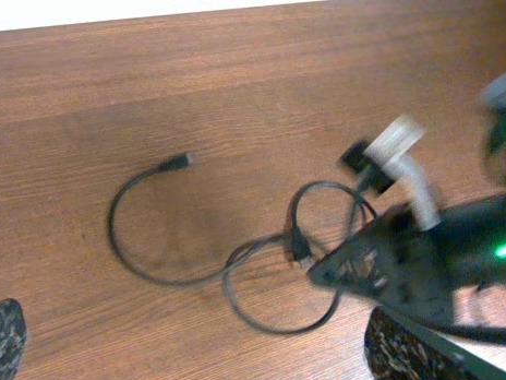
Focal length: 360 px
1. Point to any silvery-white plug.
(x=395, y=147)
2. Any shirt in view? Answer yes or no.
No.
